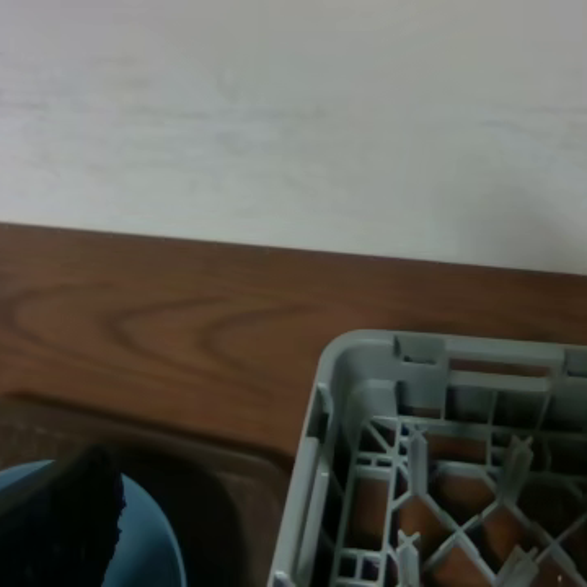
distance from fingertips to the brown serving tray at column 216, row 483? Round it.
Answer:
12 in
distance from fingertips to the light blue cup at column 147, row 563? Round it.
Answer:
11 in
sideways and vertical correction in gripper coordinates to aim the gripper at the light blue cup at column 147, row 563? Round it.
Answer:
5 in to the left; 8 in down
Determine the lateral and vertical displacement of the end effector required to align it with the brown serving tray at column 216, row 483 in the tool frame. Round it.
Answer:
4 in to the left; 8 in down
